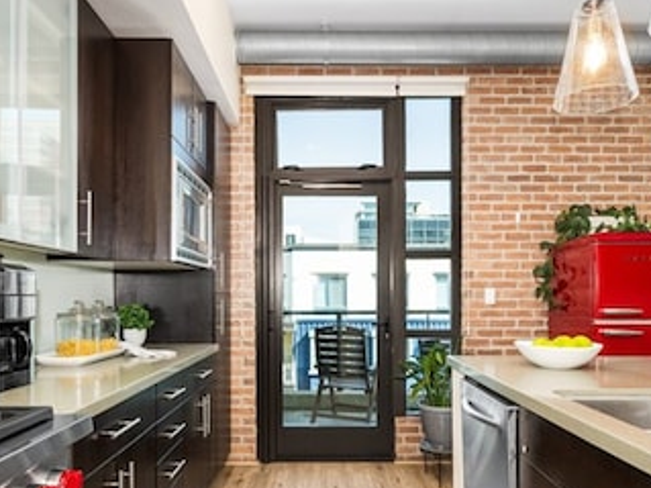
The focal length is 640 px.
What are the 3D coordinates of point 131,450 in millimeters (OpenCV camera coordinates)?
(-643, 686, 2076)

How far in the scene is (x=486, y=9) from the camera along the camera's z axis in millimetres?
4364

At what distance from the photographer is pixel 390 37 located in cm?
447

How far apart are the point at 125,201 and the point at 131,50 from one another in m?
0.74

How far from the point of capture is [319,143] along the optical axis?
4856mm

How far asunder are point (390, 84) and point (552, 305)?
195 centimetres

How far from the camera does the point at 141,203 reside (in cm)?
313

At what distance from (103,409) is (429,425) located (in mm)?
2878

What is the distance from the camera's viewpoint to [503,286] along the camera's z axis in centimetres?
466

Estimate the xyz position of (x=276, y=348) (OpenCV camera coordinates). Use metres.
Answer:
(-0.36, 0.77, 4.67)

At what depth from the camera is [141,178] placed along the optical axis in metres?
3.15

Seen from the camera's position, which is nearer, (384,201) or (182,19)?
(182,19)

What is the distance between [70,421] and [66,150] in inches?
51.3

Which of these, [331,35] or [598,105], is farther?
[331,35]

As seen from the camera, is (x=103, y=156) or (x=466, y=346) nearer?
(x=103, y=156)

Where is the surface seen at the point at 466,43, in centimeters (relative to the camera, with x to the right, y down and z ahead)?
(94, -132, 445)

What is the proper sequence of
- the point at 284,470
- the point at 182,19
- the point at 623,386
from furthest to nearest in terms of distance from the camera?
the point at 284,470 → the point at 182,19 → the point at 623,386

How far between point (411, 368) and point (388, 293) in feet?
2.05

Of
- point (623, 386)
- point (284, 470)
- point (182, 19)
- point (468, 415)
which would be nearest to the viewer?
point (623, 386)

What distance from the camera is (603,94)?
2.56m

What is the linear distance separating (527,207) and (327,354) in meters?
1.81

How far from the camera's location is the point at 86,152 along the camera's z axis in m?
2.74

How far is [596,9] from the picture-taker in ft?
8.13
